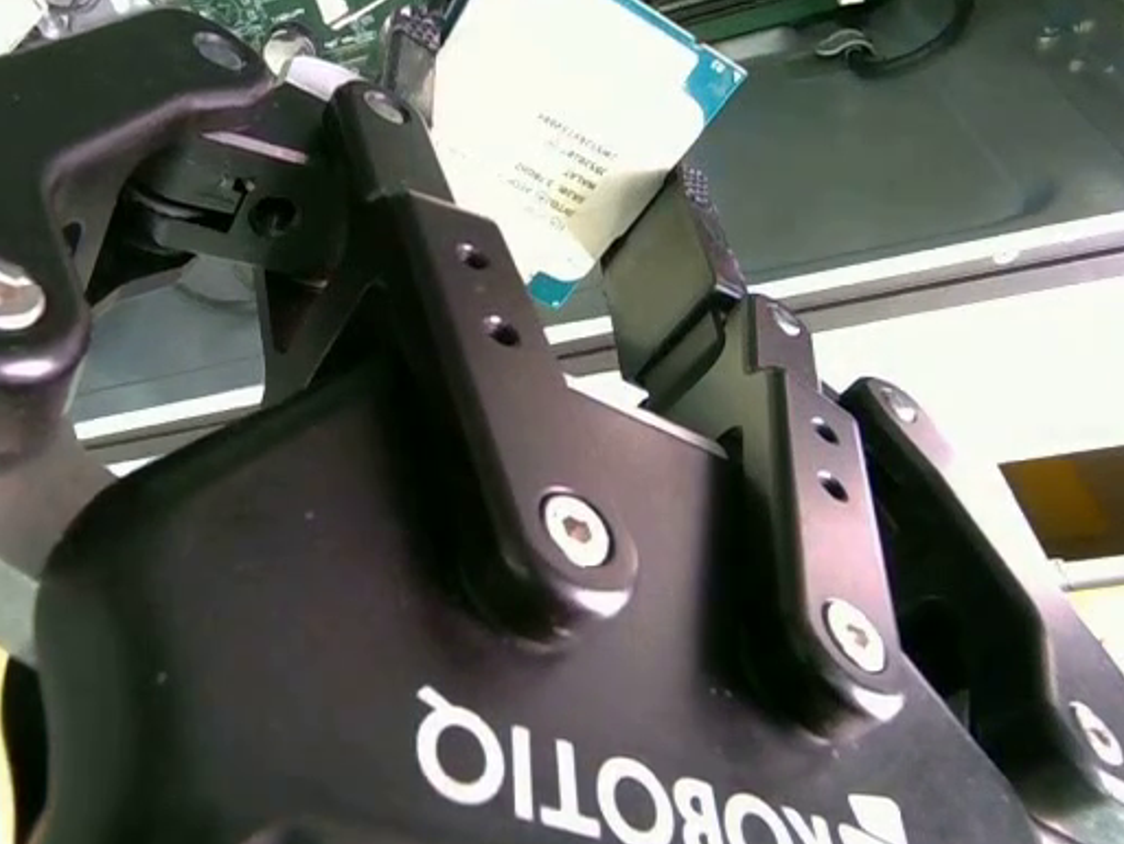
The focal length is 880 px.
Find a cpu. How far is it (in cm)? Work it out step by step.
Location: (588, 62)
Opposite edges: (438, 51), (654, 193)
Apparent size = √((654 - 438)² + (193 - 51)²) = 258 px
Physical size ≈ 3.9 cm
Depth = focal length × physical size / apparent size = 880 × 3.9 / 258 = 13.3 cm
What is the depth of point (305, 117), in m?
0.11
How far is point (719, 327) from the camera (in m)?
0.11
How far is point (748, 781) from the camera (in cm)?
6.1
